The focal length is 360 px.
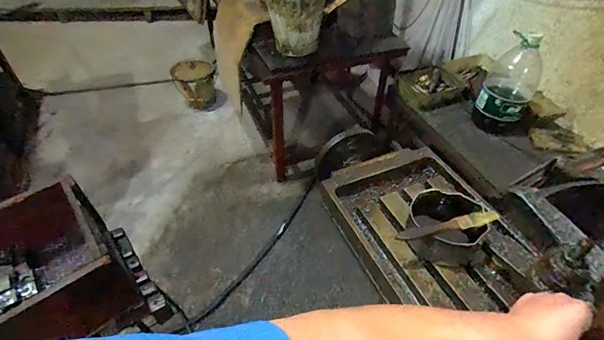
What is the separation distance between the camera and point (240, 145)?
6.560 ft

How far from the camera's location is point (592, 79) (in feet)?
4.758

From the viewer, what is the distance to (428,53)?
217.1 centimetres

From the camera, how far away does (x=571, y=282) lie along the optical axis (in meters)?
0.431

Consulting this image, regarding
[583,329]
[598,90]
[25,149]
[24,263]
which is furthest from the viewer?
[25,149]

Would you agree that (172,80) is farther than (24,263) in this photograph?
Yes

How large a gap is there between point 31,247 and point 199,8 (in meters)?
1.817

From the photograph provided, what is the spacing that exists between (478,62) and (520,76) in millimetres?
329

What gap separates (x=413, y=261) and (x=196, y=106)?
202.2 centimetres

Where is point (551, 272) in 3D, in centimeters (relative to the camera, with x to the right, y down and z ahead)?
(30.4, 12.4, 44.1)

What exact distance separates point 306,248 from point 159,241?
2.204 ft

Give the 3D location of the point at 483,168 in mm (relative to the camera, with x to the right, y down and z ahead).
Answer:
(769, -8, 1534)

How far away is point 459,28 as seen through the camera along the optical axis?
1.936 metres

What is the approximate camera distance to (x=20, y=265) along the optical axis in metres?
0.669

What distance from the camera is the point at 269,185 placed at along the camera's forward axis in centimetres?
181.7

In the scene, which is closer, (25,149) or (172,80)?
(25,149)

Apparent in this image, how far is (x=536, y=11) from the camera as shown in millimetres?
1625

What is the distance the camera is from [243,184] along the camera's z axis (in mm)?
1810

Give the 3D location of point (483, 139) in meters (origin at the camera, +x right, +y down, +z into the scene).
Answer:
(0.749, -0.125, 1.499)

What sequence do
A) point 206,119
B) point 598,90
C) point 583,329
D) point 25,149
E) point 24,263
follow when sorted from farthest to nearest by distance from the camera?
point 206,119 → point 25,149 → point 598,90 → point 24,263 → point 583,329

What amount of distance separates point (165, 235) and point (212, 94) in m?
0.963

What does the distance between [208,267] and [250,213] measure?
1.013 ft

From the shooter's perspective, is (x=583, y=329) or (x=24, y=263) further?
(x=24, y=263)
